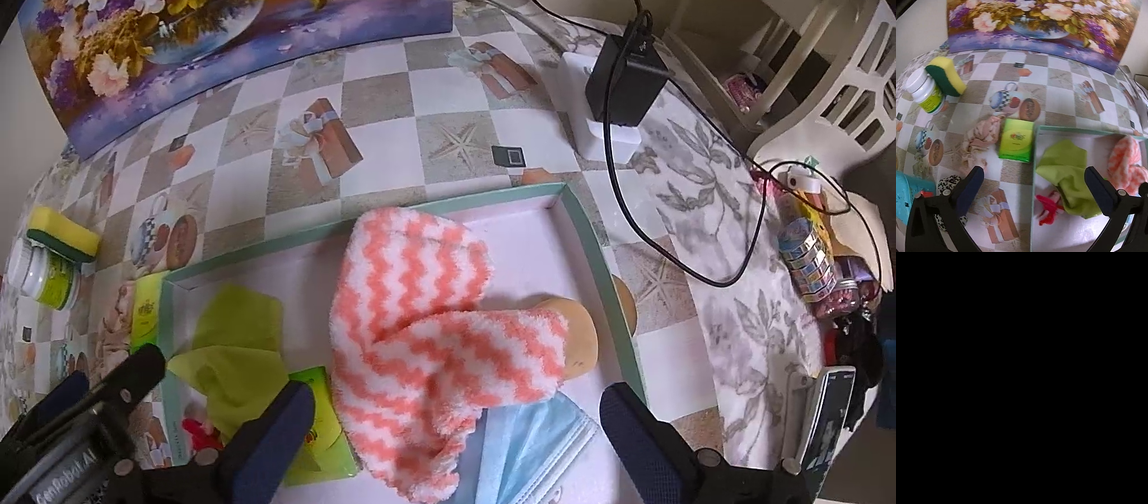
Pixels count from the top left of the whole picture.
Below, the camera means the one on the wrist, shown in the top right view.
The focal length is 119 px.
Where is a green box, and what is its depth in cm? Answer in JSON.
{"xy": [1016, 141], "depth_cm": 17.2}
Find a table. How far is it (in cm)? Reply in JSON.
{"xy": [1053, 81], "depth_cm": 25.1}
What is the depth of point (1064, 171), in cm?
15.3
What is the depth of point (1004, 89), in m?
0.231
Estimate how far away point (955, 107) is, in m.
0.206
